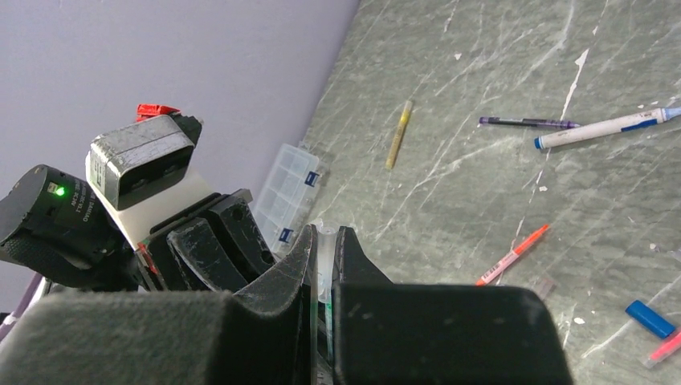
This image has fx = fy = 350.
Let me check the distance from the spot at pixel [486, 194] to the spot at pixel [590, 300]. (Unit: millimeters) 160 millimeters
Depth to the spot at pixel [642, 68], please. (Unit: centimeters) 36 centimeters
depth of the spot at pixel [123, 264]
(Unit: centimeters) 25 centimeters
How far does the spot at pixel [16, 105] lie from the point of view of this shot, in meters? 0.49 meters
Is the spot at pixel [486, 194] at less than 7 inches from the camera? no
